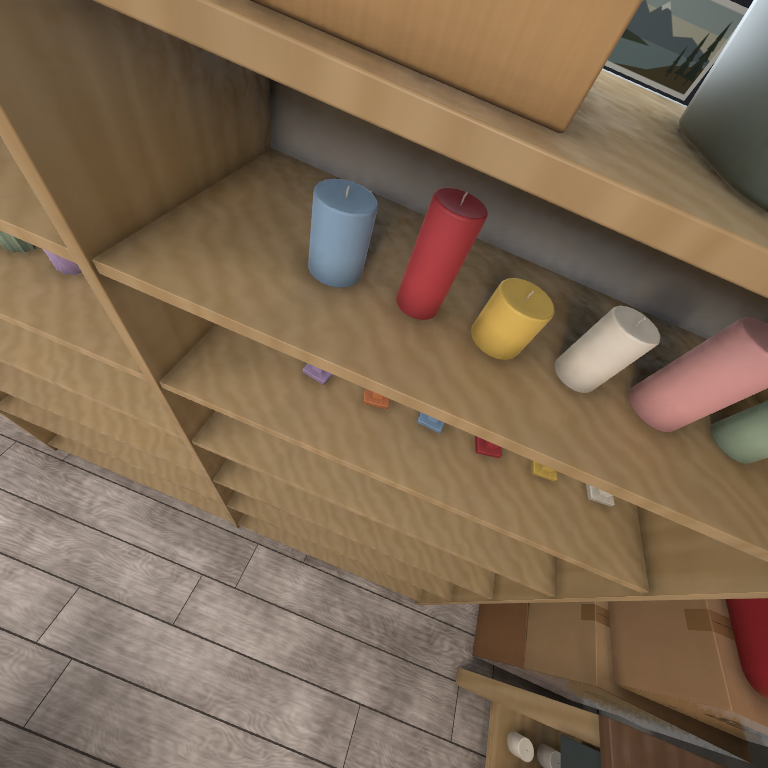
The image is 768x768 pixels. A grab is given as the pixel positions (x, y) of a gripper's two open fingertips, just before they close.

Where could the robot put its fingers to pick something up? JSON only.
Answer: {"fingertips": [[303, 212], [380, 231]]}

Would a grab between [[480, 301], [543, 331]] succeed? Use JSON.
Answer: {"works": true}

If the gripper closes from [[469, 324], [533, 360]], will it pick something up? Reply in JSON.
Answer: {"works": false, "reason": "misses"}

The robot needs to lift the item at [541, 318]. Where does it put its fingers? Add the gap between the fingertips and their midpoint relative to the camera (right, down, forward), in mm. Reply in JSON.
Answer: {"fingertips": [[482, 296], [543, 338]], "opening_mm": 90, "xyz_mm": [159, -83, 409]}

